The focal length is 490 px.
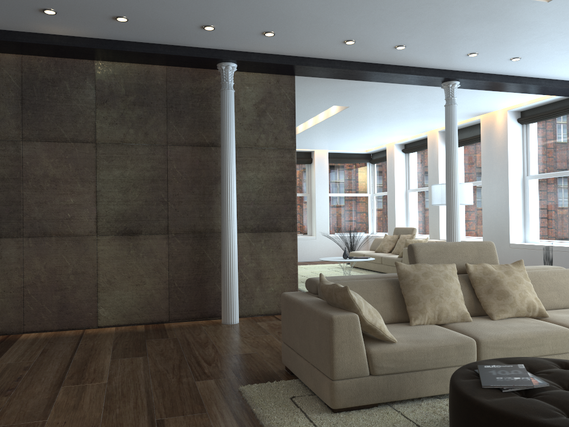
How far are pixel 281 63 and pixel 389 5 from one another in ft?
5.13

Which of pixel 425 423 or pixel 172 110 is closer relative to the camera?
pixel 425 423

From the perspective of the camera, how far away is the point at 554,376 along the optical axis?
242cm

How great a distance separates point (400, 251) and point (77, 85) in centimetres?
692

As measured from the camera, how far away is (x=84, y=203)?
17.4 feet

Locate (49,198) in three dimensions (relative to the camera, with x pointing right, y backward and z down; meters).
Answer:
(-2.48, -5.20, -0.16)

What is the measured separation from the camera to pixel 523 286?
376cm

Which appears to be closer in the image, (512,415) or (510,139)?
(512,415)

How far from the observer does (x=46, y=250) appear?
5.19m

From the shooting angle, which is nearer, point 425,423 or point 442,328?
point 425,423

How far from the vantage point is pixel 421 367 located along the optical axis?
9.83 ft

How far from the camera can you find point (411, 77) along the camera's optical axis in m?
6.14

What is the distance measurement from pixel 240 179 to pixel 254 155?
335 mm

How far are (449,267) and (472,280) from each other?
226 millimetres

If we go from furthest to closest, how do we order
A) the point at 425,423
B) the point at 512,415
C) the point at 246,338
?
the point at 246,338, the point at 425,423, the point at 512,415

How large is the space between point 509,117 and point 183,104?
234 inches

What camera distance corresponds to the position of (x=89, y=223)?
17.4 feet

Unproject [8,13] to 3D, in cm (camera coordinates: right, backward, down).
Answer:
(-243, -435, -176)

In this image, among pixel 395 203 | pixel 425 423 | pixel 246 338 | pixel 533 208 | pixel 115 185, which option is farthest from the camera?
pixel 395 203

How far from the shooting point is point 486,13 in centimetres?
448

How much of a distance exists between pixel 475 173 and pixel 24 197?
8223 millimetres

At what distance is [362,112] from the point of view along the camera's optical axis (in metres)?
8.57

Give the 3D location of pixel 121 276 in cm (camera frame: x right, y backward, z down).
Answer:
(-179, -540, 69)
